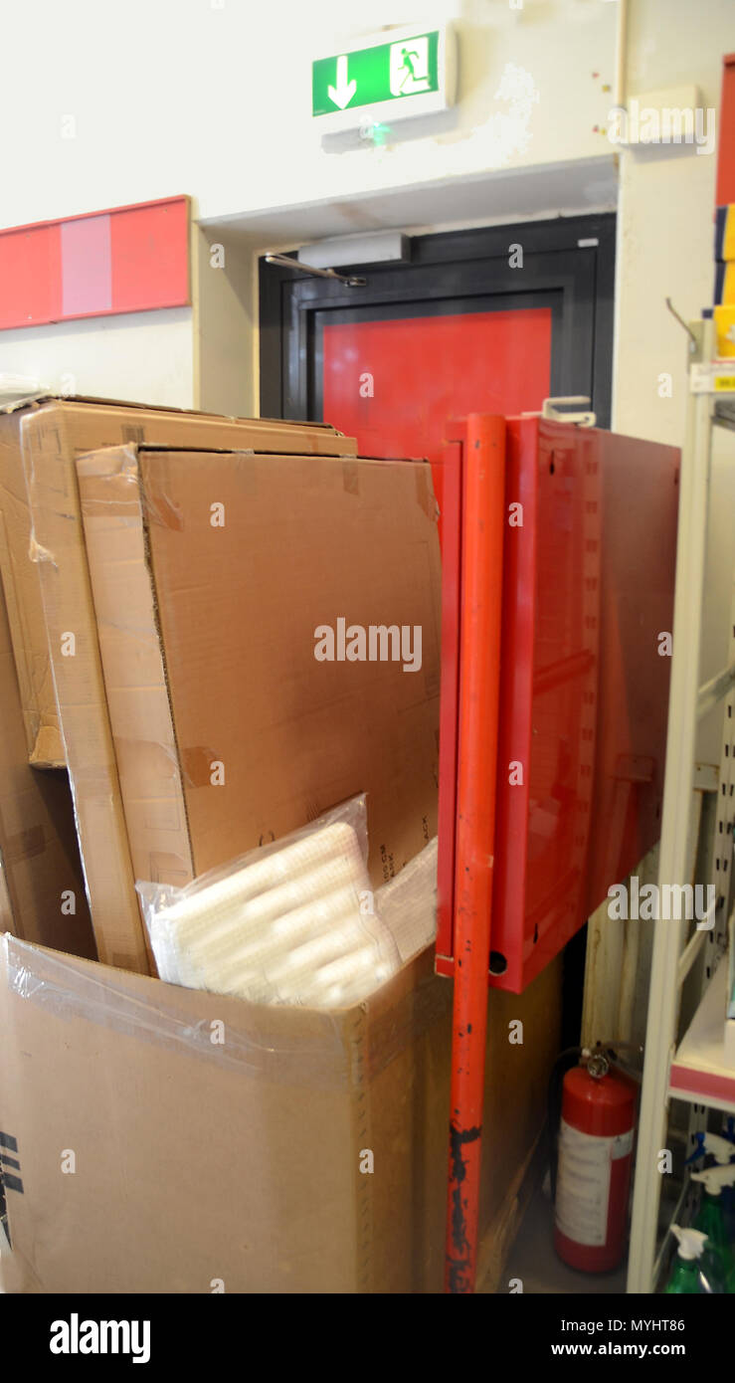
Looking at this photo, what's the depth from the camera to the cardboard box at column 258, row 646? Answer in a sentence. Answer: The depth is 2.00 metres.
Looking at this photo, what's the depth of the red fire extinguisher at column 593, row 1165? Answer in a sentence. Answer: The depth is 2.59 metres.
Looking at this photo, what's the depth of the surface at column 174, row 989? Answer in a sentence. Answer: The depth is 1.81 metres.
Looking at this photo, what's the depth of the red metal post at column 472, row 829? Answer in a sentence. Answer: The depth is 1.80 metres.
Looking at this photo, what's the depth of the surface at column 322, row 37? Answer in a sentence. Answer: The depth is 3.11 metres.
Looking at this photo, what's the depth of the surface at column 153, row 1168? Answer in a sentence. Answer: The depth is 1.91 metres.
